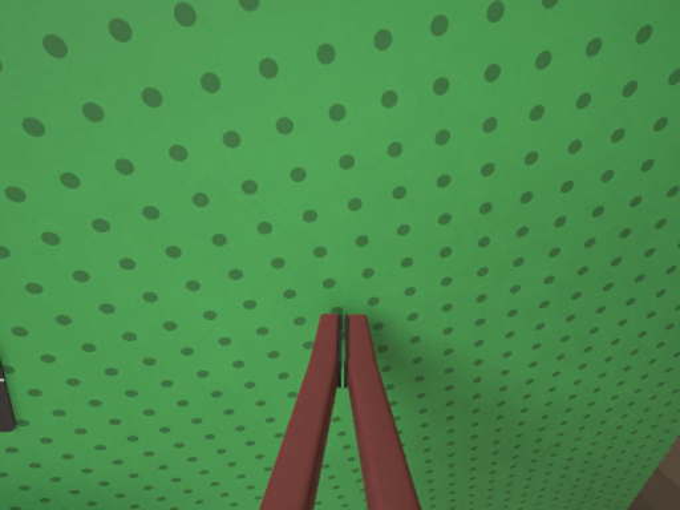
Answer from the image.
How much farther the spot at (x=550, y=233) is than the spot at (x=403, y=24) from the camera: 42 millimeters.
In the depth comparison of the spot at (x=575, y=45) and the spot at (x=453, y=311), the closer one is the spot at (x=575, y=45).
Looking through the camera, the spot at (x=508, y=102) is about 94 millimeters away.
